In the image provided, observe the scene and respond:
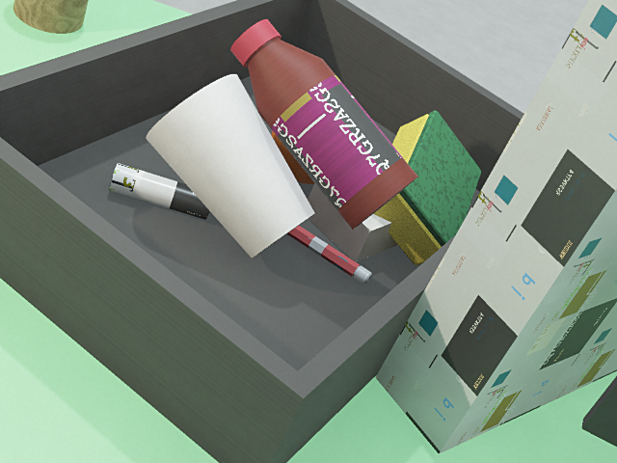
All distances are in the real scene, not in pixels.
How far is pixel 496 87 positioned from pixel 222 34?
91.77 inches

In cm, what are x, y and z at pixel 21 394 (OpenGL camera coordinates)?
(-14.4, -8.2, -49.6)

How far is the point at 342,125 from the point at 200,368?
0.182 meters

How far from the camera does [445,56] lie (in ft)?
9.836

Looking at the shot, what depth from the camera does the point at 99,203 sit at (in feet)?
2.044

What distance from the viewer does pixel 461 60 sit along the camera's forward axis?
9.890 feet

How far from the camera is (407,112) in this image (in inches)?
31.44

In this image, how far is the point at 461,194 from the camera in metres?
0.694

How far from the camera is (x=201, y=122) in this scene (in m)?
0.585

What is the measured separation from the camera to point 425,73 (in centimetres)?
77.6

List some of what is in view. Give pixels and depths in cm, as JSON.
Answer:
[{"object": "battery", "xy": [157, 191], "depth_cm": 62.8}, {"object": "pencil", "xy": [331, 255], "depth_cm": 65.1}]

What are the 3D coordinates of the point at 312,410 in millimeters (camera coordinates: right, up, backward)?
(2, -89, -492)

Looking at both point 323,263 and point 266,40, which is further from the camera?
point 323,263

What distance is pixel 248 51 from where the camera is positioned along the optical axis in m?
0.605

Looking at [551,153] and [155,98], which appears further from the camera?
[155,98]

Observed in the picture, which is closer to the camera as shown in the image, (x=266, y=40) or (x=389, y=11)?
(x=266, y=40)

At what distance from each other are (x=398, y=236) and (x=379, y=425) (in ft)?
0.499

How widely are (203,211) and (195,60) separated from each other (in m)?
0.138
